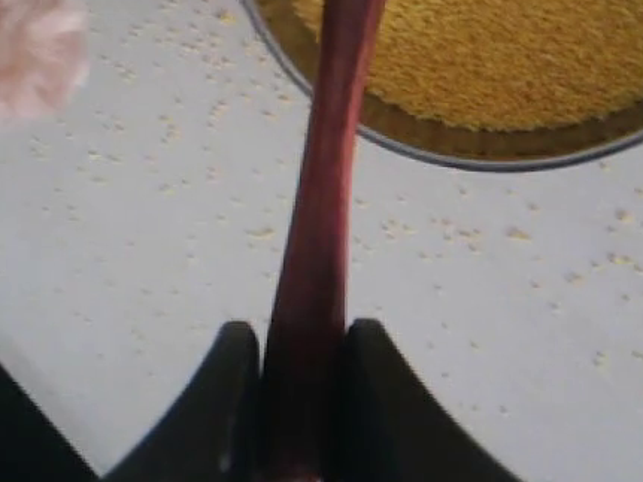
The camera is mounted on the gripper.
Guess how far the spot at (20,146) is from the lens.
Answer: 312 millimetres or so.
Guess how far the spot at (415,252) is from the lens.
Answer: 264 millimetres or so.
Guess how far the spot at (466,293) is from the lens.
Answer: 262 millimetres or so.
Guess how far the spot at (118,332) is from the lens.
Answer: 323 millimetres or so.
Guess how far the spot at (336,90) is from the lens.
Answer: 105 millimetres or so.
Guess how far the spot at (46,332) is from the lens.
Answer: 339 millimetres or so.
